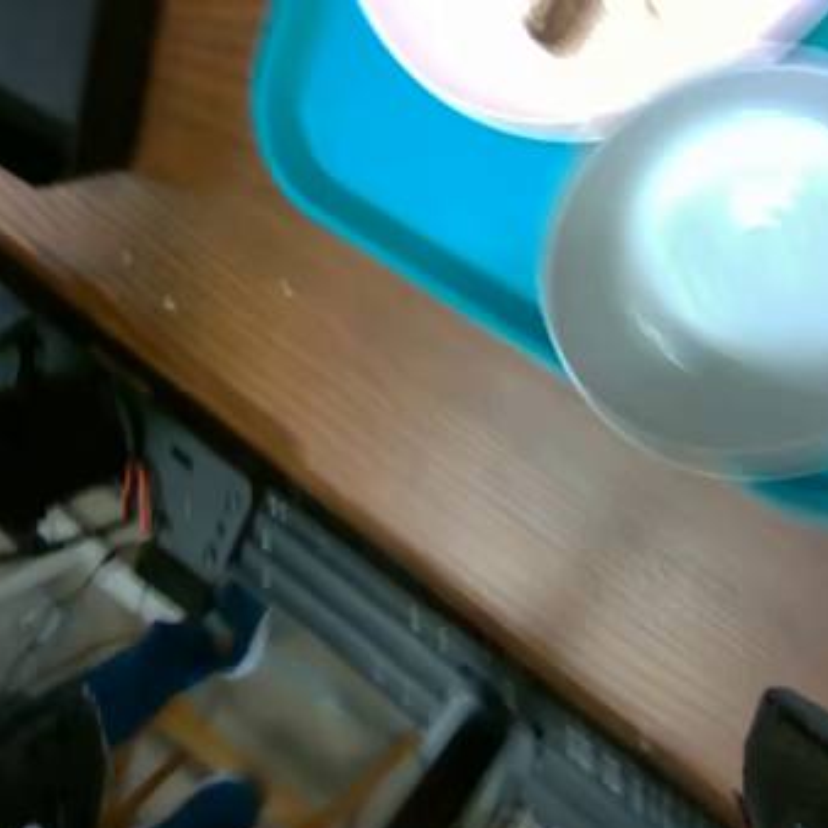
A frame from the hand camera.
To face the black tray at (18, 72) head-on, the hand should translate 21 centimetres left and 7 centimetres up.
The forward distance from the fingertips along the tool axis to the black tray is 38 centimetres.
